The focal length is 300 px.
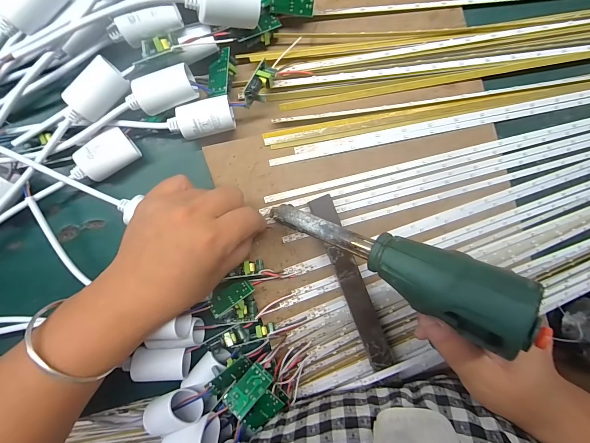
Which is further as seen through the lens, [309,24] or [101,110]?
[309,24]

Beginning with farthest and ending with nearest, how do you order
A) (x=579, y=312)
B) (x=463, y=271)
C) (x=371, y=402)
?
(x=579, y=312)
(x=371, y=402)
(x=463, y=271)

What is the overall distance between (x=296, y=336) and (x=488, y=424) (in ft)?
0.494

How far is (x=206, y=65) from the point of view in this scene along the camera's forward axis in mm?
252

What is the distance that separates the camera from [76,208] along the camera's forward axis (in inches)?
10.55

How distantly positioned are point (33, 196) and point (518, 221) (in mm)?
426

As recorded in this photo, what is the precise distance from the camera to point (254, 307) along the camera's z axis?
268mm

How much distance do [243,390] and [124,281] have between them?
0.415ft

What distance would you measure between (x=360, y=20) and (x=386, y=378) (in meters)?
0.317

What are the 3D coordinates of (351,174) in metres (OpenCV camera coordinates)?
(0.053, -0.044, 0.279)

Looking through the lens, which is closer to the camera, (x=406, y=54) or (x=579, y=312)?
(x=406, y=54)

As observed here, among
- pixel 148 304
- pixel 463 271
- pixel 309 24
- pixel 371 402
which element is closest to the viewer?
pixel 463 271

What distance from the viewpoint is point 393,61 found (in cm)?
26.8

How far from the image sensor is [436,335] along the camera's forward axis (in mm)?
194

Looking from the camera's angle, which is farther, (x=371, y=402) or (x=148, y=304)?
(x=371, y=402)

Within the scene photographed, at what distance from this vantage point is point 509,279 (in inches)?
6.15

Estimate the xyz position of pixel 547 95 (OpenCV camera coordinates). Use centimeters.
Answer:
(23.5, -11.8, 28.0)

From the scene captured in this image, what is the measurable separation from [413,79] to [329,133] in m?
0.089

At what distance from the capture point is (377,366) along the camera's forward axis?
10.49 inches

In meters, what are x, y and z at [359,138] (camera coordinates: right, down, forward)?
(0.059, -0.075, 0.274)

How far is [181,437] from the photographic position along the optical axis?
0.225 metres

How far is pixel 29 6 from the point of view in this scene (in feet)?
0.677

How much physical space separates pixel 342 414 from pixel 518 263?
21.6cm
